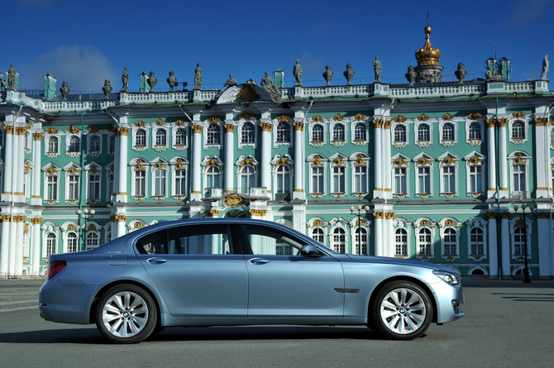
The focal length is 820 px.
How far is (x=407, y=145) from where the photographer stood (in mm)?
55062

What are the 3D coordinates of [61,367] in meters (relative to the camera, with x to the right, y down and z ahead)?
(-2.33, 1.99, 8.84)

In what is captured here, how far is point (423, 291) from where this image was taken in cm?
1112

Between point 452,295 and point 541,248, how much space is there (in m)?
43.5

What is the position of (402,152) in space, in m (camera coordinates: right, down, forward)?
(8.45, -2.12, 55.09)

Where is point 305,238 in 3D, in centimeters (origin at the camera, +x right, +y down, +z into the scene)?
(39, 75, 1121)

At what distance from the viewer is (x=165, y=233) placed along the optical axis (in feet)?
37.0

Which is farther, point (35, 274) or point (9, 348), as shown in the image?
point (35, 274)

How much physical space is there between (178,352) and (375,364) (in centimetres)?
248

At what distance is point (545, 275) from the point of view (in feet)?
170

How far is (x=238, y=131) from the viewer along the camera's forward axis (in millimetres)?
56219

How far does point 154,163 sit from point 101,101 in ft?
21.6

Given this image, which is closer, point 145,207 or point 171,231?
point 171,231

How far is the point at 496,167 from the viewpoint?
5334 centimetres

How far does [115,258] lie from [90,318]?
2.83ft

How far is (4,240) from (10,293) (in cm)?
2495

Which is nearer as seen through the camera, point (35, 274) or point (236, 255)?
point (236, 255)

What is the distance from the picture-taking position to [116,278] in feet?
35.6

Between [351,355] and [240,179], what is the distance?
46666 millimetres

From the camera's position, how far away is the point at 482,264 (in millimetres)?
52969

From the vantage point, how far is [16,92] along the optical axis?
58.1 m

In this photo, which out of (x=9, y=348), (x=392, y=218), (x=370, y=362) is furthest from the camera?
(x=392, y=218)

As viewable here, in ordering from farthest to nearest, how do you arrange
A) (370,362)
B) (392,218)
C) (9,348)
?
(392,218), (9,348), (370,362)
